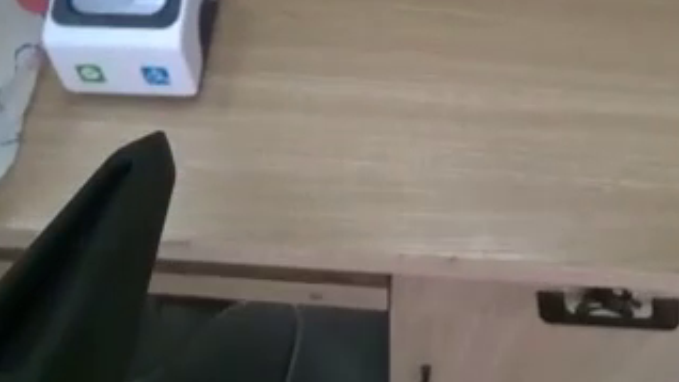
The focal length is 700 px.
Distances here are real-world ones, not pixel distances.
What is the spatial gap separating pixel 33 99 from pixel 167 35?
12.2cm

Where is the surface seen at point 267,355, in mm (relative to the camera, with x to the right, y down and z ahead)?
(-111, 262, 1130)

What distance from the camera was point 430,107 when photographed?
0.491 m

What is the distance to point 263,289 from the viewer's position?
550 millimetres

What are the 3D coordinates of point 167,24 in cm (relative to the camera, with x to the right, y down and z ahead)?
(-11.0, -10.8, 46.1)

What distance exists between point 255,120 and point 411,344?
0.302 meters

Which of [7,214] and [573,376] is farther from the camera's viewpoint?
[573,376]

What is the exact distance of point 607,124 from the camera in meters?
0.480

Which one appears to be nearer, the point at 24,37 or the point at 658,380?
the point at 24,37

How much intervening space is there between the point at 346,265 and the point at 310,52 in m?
0.168

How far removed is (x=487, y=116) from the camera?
48.6cm

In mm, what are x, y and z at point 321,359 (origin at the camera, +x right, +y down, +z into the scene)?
(-26, 269, 1124)

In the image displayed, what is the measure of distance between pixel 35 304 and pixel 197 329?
1.106 m

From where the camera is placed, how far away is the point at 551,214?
44.9 cm

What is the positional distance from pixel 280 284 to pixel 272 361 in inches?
24.78

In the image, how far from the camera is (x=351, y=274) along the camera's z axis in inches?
20.22

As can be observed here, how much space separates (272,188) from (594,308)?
0.821ft

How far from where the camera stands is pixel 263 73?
1.680 feet

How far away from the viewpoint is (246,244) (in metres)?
0.449

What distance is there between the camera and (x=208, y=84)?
0.510 meters
